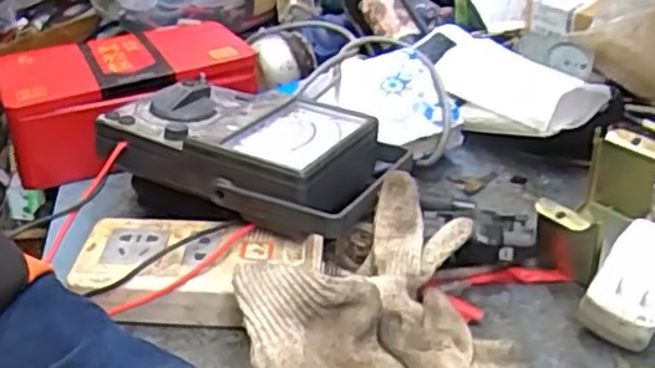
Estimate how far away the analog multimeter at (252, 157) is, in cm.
52.4
